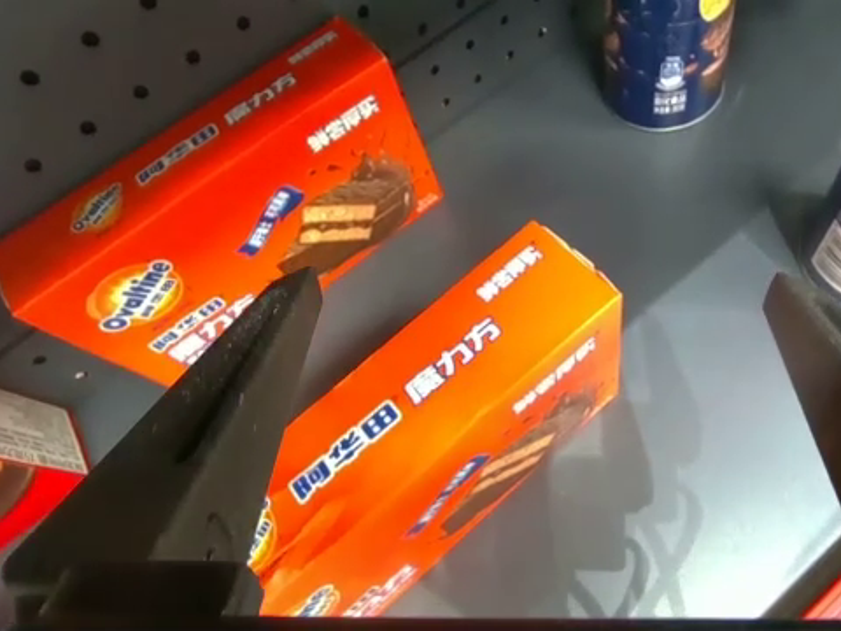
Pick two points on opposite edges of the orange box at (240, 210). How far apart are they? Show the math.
True size ≈ 17.0 cm
Endpoints: (53, 334), (404, 103)
Apparent size = √((404 − 53)² + (334 − 103)²) = 420 px
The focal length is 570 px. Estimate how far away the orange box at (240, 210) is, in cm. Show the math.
Distance = focal length × true size ÷ apparent size = 570 × 17.0 ÷ 420 = 23.1 cm
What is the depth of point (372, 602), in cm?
21.3
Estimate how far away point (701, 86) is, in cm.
29.2
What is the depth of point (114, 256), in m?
0.215
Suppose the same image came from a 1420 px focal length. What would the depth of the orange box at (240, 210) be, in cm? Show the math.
Distance = focal length × true size ÷ apparent size = 1420 × 17.0 ÷ 420 = 57.5 cm
